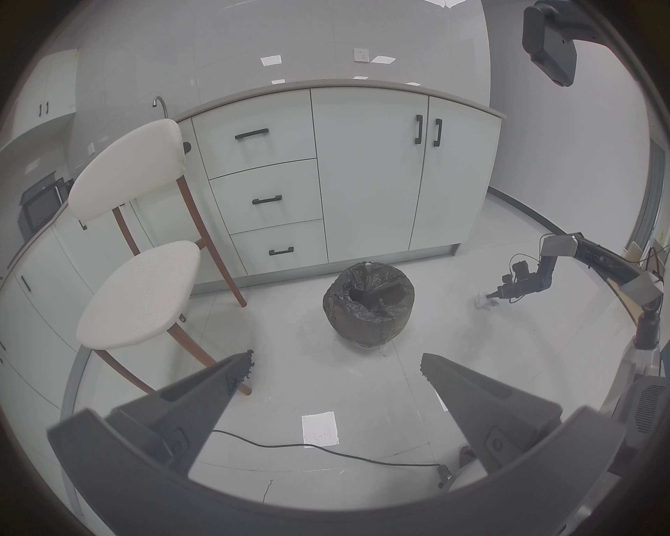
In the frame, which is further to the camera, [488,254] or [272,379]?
[488,254]

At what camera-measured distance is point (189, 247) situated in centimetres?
43.8

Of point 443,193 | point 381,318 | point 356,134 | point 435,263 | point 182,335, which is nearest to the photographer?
point 182,335

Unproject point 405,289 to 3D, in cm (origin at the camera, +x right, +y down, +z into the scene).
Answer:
(20.0, 5.8, 49.2)

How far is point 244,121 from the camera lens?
0.413 meters

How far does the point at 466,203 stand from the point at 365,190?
52.2cm

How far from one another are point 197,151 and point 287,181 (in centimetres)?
32.0

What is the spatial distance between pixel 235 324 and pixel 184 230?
45.4cm

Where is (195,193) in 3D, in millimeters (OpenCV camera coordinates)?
(-491, -266, 514)

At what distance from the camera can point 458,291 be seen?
0.777 metres

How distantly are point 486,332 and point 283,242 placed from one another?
92.5cm

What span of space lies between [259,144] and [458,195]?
0.823 meters

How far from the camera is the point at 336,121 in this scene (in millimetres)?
463

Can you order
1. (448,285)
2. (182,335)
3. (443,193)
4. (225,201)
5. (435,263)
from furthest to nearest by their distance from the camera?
(435,263)
(448,285)
(443,193)
(225,201)
(182,335)

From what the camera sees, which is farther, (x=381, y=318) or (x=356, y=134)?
(x=356, y=134)

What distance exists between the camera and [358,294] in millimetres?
585

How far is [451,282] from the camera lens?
0.827m

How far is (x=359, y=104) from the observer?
1.423 feet

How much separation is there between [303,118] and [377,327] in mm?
633

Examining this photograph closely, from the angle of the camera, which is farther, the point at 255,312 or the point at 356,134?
the point at 255,312

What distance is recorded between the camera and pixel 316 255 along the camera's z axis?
787 mm

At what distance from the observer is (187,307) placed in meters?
0.800

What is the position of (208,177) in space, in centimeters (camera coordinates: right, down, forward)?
(-42.3, -30.9, 49.3)
